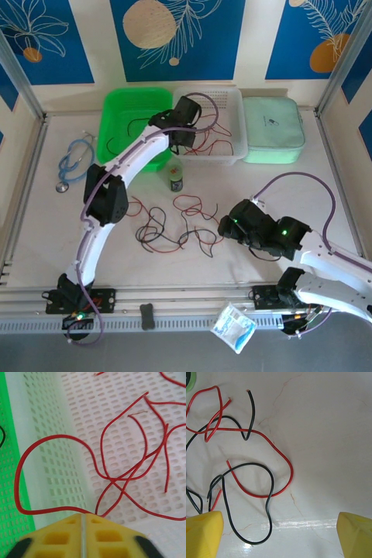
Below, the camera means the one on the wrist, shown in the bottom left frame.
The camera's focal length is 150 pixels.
Which way is the white basket at pixel (53,468), left or right of the gripper jaws?
A. left
B. right
A
I need the approach-axis distance from the fingertips to the white basket at pixel (53,468).
A. 6.8 centimeters
B. 12.4 centimeters
A
how far is the white basket at pixel (53,468) off the gripper line vertically in the hand cam
I need it in cm.
0.1 centimeters up
